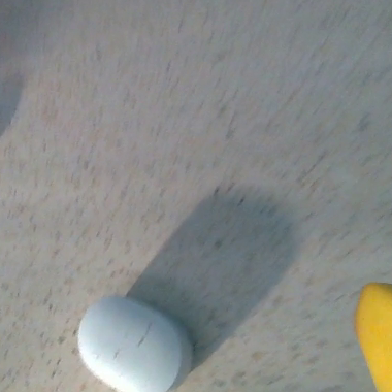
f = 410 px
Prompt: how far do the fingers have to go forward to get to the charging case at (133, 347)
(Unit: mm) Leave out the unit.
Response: 66

